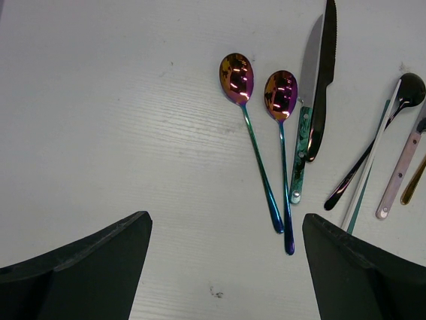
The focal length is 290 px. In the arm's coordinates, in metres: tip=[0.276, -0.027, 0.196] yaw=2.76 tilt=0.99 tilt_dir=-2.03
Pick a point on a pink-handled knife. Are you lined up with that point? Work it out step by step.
Pink-handled knife: at (406, 162)
Going straight down, the gripper lands at: (213, 217)
Gap right in the picture ≈ 0.231 m
Gap up in the picture ≈ 0.068 m
Picture right, in the arm's axes = (cos(yaw), sin(yaw)) = (cos(2.76), sin(2.76)) = (-0.928, 0.372)
Picture up, in the arm's axes = (-sin(yaw), cos(yaw)) = (-0.372, -0.928)
Move = gap right × picture right + gap up × picture up = 0.231 × (-0.928, 0.372) + 0.068 × (-0.372, -0.928) = (-0.240, 0.023) m
Target = tip + move = (0.276, -0.027) + (-0.240, 0.023) = (0.036, -0.004) m
Distance to move = √((-0.240)² + 0.023²) = 0.241 m
Lined up (within 0.02 m)? 0.241 ≥ 0.02, so no
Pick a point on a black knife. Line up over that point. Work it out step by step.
Black knife: at (326, 68)
Going straight down, the gripper lands at: (213, 217)
Gap right in the picture ≈ 0.132 m
Gap up in the picture ≈ 0.179 m
Picture right, in the arm's axes = (cos(yaw), sin(yaw)) = (cos(2.76), sin(2.76)) = (-0.928, 0.372)
Picture up, in the arm's axes = (-sin(yaw), cos(yaw)) = (-0.372, -0.928)
Move = gap right × picture right + gap up × picture up = 0.132 × (-0.928, 0.372) + 0.179 × (-0.372, -0.928) = (-0.189, -0.117) m
Target = tip + move = (0.276, -0.027) + (-0.189, -0.117) = (0.087, -0.144) m
Distance to move = √((-0.189)² + (-0.117)²) = 0.222 m
Lined up before moving (within 0.02 m)? 0.222 ≥ 0.02, so no
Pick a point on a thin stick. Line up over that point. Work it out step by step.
Thin stick: at (364, 188)
Going straight down, the gripper lands at: (213, 217)
Gap right in the picture ≈ 0.180 m
Gap up in the picture ≈ 0.035 m
Picture right, in the arm's axes = (cos(yaw), sin(yaw)) = (cos(2.76), sin(2.76)) = (-0.928, 0.372)
Picture up, in the arm's axes = (-sin(yaw), cos(yaw)) = (-0.372, -0.928)
Move = gap right × picture right + gap up × picture up = 0.180 × (-0.928, 0.372) + 0.035 × (-0.372, -0.928) = (-0.180, 0.034) m
Target = tip + move = (0.276, -0.027) + (-0.180, 0.034) = (0.096, 0.007) m
Distance to move = √((-0.180)² + 0.034²) = 0.183 m
Lined up before moving (within 0.02 m)? 0.183 ≥ 0.02, so no
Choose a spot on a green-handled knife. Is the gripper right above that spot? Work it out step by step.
Green-handled knife: at (310, 71)
Going straight down, the gripper lands at: (213, 217)
Gap right in the picture ≈ 0.113 m
Gap up in the picture ≈ 0.173 m
Picture right, in the arm's axes = (cos(yaw), sin(yaw)) = (cos(2.76), sin(2.76)) = (-0.928, 0.372)
Picture up, in the arm's axes = (-sin(yaw), cos(yaw)) = (-0.372, -0.928)
Move = gap right × picture right + gap up × picture up = 0.113 × (-0.928, 0.372) + 0.173 × (-0.372, -0.928) = (-0.169, -0.119) m
Target = tip + move = (0.276, -0.027) + (-0.169, -0.119) = (0.107, -0.146) m
Distance to move = √((-0.169)² + (-0.119)²) = 0.207 m
Lined up (within 0.02 m)? 0.207 ≥ 0.02, so no
